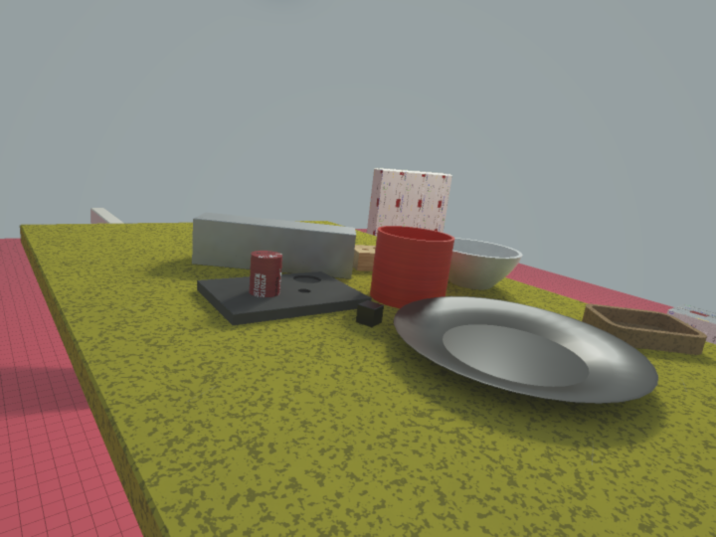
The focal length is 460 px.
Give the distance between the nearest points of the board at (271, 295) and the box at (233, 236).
Approximately 1.5cm.
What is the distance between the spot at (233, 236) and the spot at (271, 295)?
Approximately 15.6cm.
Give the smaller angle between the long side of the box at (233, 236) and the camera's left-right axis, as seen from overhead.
Approximately 2°.
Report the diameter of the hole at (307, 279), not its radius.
Approximately 3.4cm.
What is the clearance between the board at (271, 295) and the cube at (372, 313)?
Approximately 2.5cm.
